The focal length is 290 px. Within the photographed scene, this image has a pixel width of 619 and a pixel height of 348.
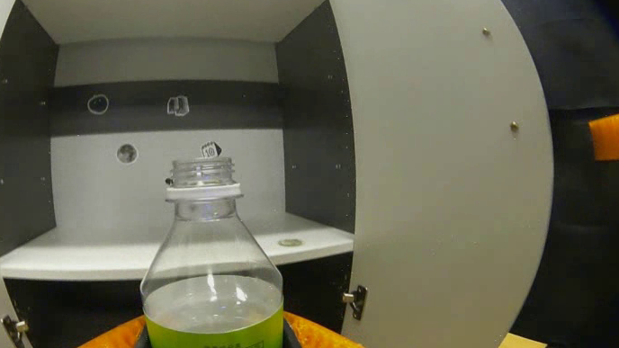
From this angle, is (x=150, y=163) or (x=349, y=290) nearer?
(x=349, y=290)

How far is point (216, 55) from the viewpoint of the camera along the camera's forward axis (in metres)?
0.547

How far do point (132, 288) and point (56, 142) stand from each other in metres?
0.375

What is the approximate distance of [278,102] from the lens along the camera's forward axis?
61.9 cm

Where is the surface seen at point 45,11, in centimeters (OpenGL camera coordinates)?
(-38.4, 32.2, -24.4)

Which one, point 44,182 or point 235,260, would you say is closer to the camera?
point 235,260

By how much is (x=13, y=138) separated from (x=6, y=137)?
0.026 m

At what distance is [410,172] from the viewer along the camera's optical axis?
306mm

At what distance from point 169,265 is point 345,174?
34.3 cm

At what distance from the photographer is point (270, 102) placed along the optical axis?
0.609 meters

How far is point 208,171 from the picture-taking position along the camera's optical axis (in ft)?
0.351

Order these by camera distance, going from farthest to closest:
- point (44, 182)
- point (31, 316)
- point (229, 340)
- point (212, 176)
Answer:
point (44, 182) → point (31, 316) → point (212, 176) → point (229, 340)

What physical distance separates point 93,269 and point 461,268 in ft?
1.209

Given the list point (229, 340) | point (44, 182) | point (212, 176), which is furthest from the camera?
point (44, 182)

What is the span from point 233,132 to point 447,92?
434mm

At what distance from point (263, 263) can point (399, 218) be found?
0.243 metres

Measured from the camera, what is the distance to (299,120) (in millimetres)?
552

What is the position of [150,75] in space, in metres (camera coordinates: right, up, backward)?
(-0.297, 0.228, -0.482)

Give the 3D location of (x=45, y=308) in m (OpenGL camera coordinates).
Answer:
(-0.392, -0.245, -0.263)

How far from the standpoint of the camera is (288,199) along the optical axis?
2.035 ft

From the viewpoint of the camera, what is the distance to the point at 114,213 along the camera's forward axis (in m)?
0.459

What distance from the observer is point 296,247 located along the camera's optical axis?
35.6cm

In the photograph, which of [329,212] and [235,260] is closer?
[235,260]
